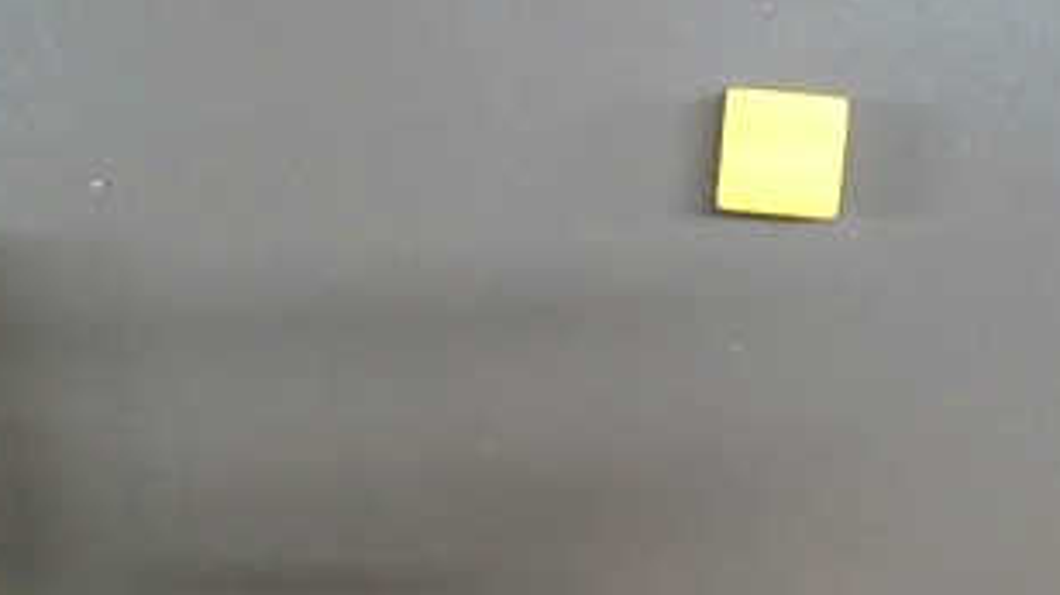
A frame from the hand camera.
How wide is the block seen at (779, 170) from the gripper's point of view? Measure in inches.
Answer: 2.0 in
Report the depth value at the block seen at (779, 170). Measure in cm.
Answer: 54.6 cm
